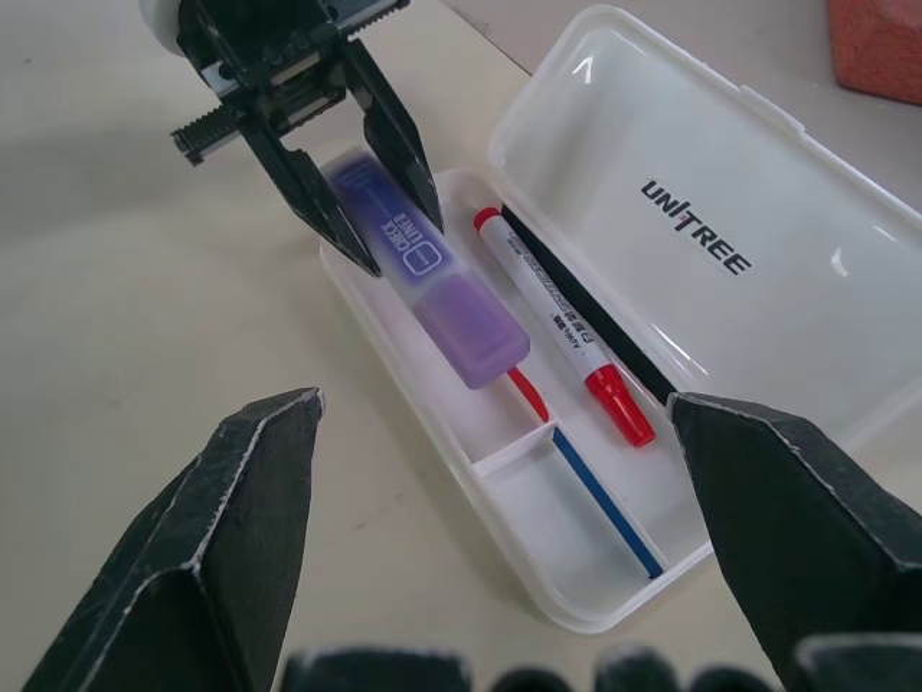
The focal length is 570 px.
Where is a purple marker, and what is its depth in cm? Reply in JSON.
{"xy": [476, 332], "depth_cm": 19.0}
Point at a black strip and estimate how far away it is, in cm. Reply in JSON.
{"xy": [594, 313], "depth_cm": 23.7}
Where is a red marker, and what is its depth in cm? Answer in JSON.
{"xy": [597, 371], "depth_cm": 21.9}
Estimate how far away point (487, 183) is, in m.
0.292
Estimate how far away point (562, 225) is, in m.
0.259
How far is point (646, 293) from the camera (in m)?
0.232
